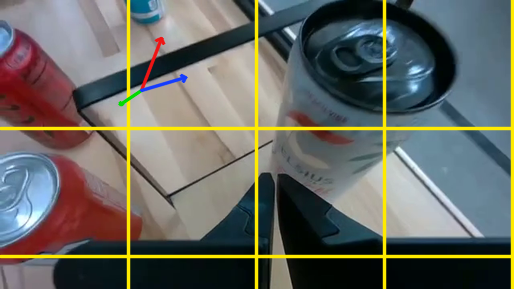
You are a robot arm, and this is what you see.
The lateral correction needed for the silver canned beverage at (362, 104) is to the right.
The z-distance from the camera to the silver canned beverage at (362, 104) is 10 centimetres.
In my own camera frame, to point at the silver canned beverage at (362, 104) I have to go up.
